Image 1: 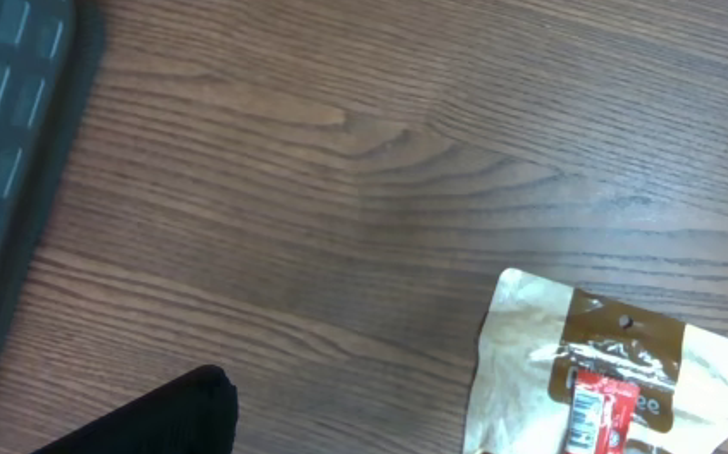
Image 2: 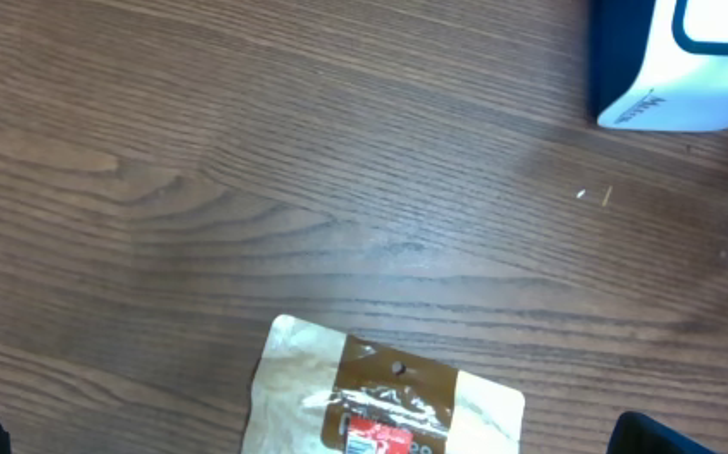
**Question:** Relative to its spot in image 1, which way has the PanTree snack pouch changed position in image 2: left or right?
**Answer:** left

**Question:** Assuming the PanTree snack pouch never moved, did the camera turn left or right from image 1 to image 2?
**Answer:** right

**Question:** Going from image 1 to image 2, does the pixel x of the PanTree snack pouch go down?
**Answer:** yes

